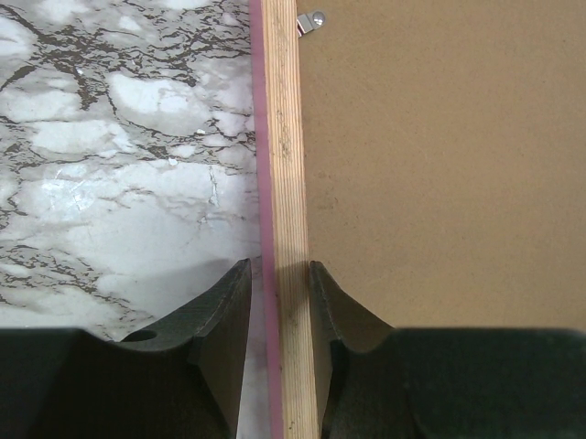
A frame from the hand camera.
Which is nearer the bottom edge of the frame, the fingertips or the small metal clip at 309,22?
The fingertips
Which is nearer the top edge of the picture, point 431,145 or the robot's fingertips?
Point 431,145
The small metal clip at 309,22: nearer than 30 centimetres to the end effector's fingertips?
Yes
